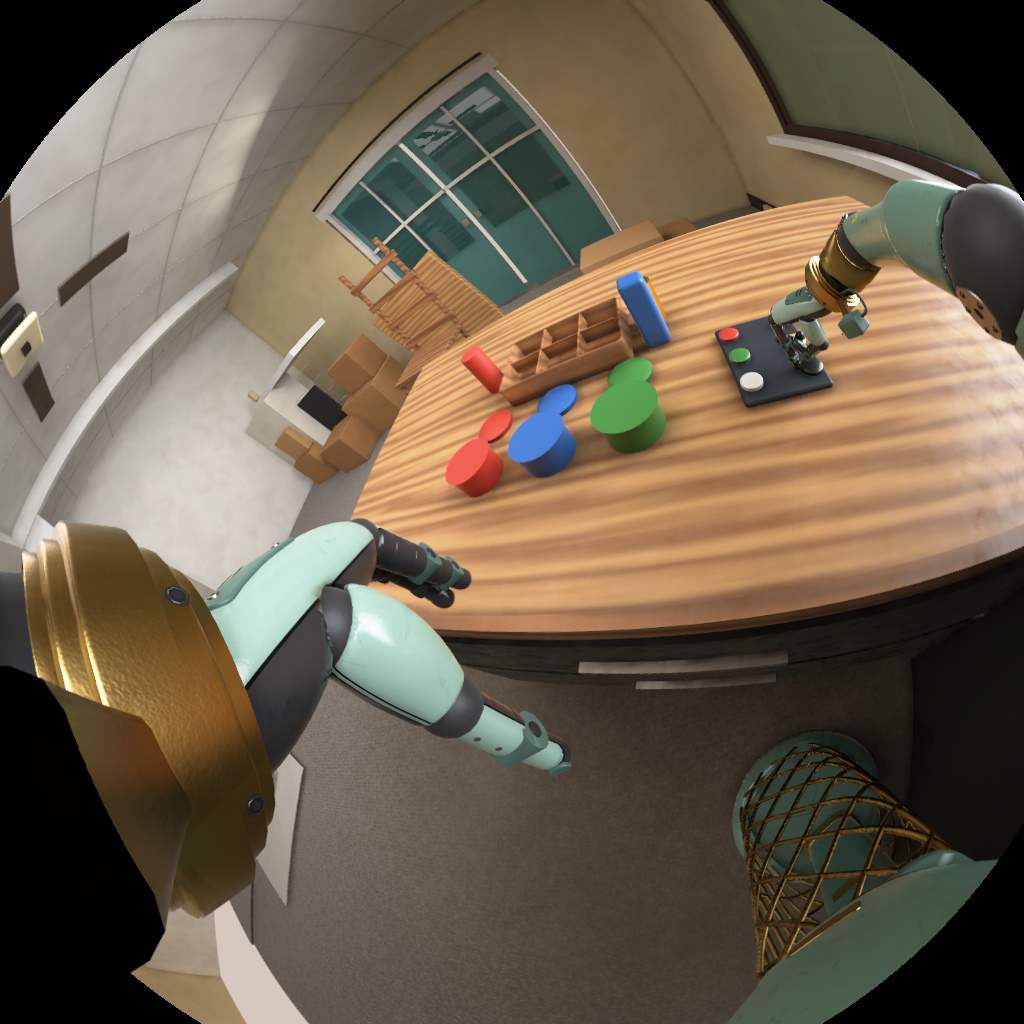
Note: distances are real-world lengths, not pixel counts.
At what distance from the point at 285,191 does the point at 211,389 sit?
9.405ft

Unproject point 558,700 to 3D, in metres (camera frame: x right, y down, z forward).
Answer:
(0.167, 0.675, 1.166)

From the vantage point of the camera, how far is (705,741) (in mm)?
802

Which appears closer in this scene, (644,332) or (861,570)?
(861,570)

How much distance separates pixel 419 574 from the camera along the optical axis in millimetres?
142

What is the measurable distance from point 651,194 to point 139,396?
6.289 meters

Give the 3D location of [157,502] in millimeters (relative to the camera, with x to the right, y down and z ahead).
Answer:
(-4406, -118, 2939)

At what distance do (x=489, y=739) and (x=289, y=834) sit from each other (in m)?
3.073

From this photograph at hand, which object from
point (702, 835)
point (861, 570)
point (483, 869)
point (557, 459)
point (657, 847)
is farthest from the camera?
point (483, 869)

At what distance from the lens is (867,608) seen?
0.851 feet

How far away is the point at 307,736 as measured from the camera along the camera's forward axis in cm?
193.9

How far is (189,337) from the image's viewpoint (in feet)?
10.540

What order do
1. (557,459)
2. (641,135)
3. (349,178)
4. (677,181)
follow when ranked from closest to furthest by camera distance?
(557,459) → (641,135) → (677,181) → (349,178)

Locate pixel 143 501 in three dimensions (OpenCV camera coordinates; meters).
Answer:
(-4.529, -0.129, 2.774)

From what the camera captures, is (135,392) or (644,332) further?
(135,392)

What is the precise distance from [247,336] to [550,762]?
6.464 m

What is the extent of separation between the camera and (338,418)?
3986mm

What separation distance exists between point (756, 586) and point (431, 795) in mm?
1600

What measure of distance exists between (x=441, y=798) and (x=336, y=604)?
1.652m

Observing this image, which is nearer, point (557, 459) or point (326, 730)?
point (557, 459)

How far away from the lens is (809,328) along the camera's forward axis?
10.16 inches

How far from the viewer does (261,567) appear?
2.51 inches

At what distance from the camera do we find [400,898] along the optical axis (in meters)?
0.925
